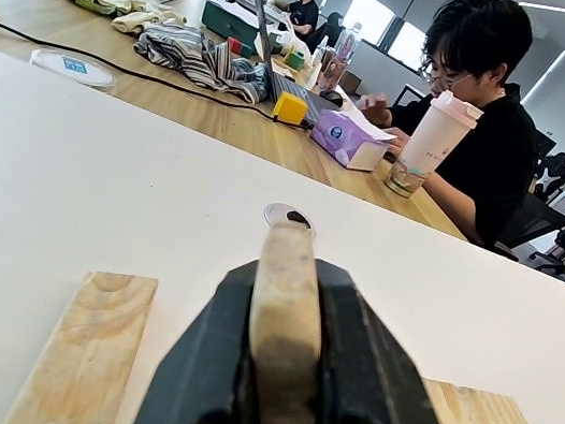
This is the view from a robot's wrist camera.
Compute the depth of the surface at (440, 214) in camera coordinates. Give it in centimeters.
roughly 72.0 centimeters
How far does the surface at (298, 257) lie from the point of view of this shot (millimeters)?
roughly 73 millimeters
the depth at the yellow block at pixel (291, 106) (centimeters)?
roughly 66.8 centimeters
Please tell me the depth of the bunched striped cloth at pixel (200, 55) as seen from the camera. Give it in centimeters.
roughly 63.3 centimeters
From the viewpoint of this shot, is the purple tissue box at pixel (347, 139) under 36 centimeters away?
no
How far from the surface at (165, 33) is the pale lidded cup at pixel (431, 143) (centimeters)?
roughly 52.5 centimeters
